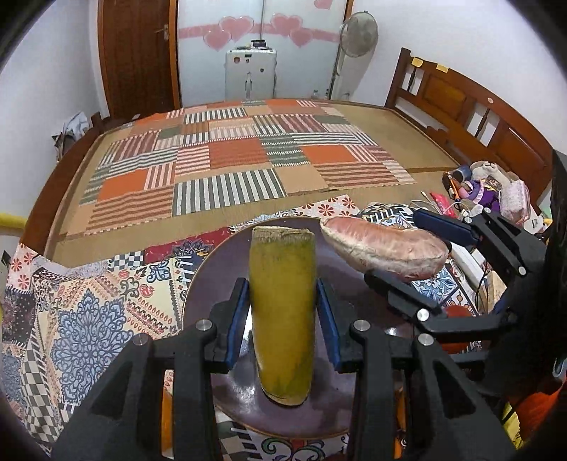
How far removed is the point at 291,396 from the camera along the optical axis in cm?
10.3

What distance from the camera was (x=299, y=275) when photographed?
0.104 metres

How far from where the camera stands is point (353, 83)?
1607mm

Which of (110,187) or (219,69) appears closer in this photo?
(110,187)

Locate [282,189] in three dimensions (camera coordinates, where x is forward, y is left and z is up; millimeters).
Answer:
(560, 4, 102)

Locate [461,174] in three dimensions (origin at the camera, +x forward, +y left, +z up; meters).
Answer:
(0.700, -0.777, 0.239)

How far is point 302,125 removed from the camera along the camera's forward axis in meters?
0.839

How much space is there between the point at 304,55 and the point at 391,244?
6.811ft

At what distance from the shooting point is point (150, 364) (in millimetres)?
54

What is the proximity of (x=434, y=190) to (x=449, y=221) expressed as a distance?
2.330 ft

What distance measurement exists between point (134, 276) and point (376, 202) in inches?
22.89

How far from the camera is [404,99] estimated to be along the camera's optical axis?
1.159m

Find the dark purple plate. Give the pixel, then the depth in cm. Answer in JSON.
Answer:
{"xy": [209, 284], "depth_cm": 16.5}

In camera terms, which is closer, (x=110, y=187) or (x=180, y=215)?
(x=180, y=215)

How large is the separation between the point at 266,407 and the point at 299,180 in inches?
21.48

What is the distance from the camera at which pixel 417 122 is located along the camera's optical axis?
112.6 cm

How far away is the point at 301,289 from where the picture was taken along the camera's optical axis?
104 millimetres

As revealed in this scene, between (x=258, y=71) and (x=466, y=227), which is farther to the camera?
(x=258, y=71)
